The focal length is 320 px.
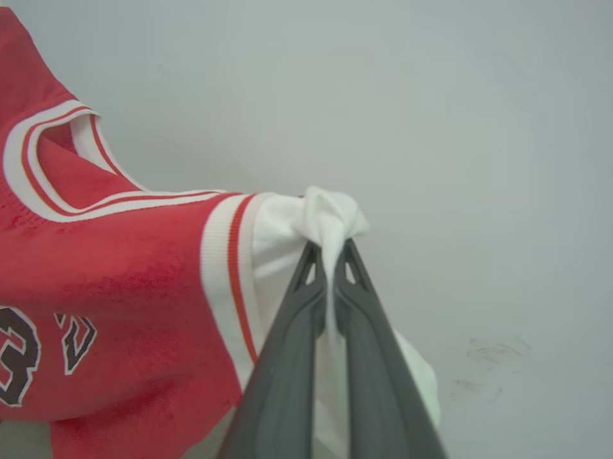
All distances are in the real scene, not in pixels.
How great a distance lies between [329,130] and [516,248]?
0.336m

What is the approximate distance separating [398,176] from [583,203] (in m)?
0.259

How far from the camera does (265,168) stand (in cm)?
52.7

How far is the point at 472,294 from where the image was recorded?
0.445 m

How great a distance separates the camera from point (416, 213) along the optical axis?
480mm

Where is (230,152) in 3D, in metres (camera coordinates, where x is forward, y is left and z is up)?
(0.533, 0.127, 0.132)

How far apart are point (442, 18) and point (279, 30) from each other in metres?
0.220

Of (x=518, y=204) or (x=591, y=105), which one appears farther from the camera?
(x=518, y=204)

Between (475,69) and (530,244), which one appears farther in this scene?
(530,244)

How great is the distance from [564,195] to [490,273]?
0.149 m

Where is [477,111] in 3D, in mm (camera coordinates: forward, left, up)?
(397, -230, 158)

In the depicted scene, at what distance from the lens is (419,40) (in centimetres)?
37.7

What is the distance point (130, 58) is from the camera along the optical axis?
0.517 metres

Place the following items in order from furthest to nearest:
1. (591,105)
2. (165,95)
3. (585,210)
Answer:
(165,95)
(585,210)
(591,105)

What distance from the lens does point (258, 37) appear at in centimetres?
44.4

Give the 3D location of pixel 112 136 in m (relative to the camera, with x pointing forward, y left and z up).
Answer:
(0.592, 0.360, 0.173)

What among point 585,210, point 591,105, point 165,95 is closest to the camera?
point 591,105

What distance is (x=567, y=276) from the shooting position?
40.8 cm

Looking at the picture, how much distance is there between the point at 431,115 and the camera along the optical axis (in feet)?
1.371

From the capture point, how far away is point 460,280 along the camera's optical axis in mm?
471

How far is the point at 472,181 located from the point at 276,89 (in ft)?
1.056

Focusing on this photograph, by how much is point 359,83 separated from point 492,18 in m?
0.174

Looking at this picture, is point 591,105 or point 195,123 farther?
point 195,123
